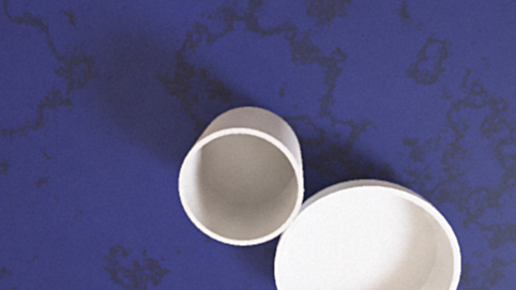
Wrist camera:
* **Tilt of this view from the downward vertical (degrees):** 16 deg
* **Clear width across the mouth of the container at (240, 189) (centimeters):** 5.7 centimetres
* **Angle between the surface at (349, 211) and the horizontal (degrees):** 0 deg
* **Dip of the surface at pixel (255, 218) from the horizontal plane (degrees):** 90 deg
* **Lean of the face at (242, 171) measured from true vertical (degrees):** 90 deg
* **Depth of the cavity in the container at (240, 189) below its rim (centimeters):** 4.9 centimetres
